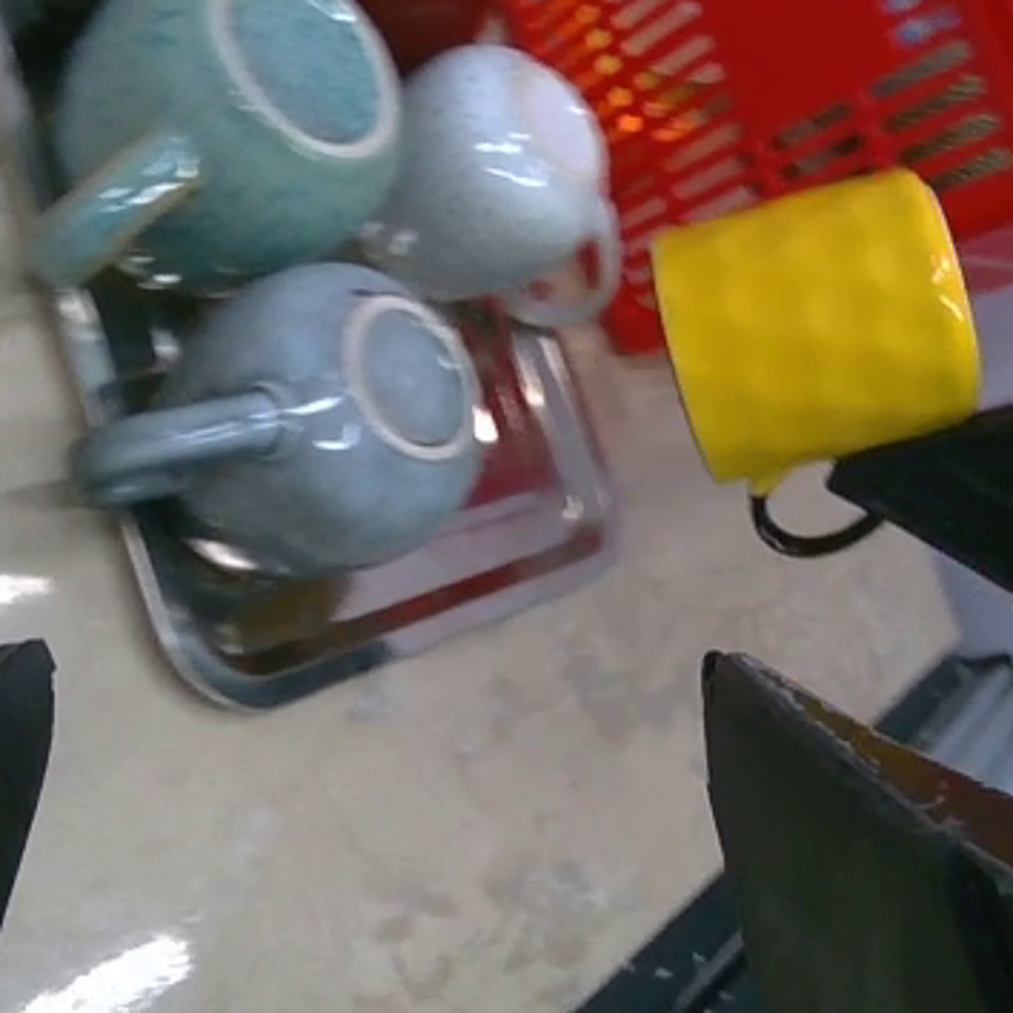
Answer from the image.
How about the handle at x=87, y=230, does it exceed 0.04 metres across? Return a boolean. false
Depth to the white mug at x=493, y=201, please. The depth is 0.42 metres.
In the real world, how long is the handle at x=87, y=230? Roughly 0.06 metres.
How wide is the glazed yellow mug at x=819, y=327, for grasping purposes? Around 0.09 metres across.
At what distance from the camera does the glazed yellow mug at x=819, y=327 appear? 0.34 metres.
